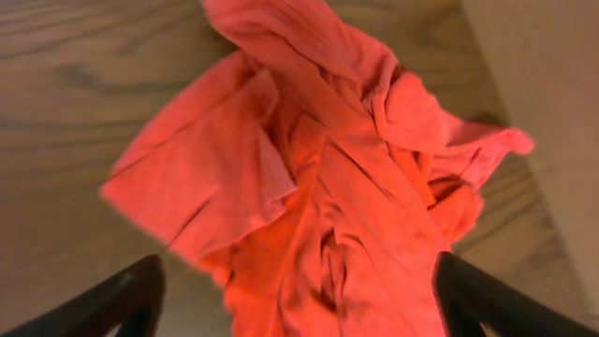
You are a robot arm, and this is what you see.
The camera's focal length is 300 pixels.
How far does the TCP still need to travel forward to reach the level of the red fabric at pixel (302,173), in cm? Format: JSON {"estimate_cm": 13.7}
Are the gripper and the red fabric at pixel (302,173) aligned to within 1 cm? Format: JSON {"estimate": false}
